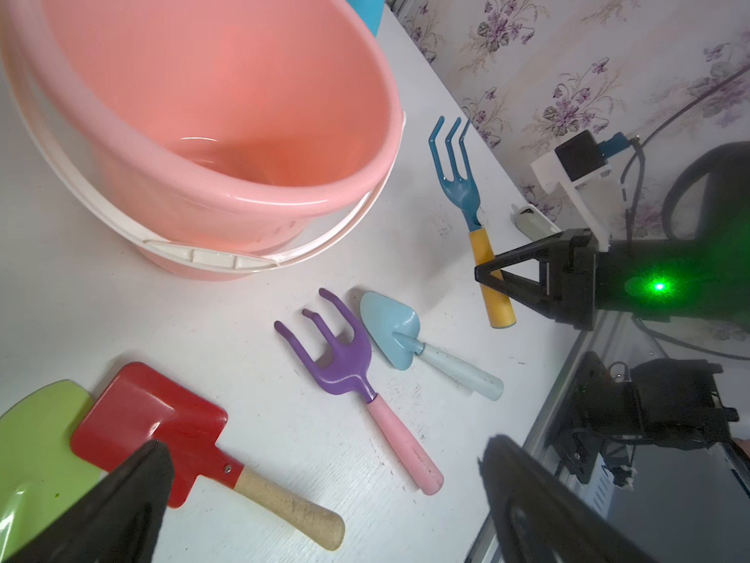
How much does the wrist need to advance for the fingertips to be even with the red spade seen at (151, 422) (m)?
about 0.107 m
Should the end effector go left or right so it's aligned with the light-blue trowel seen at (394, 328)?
right
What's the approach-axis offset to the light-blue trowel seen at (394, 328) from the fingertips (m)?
about 0.243 m
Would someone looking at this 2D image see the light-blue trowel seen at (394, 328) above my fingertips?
yes
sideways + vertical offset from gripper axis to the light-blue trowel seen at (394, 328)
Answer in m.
0.075 m right, 0.140 m down
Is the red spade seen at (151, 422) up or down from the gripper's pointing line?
down
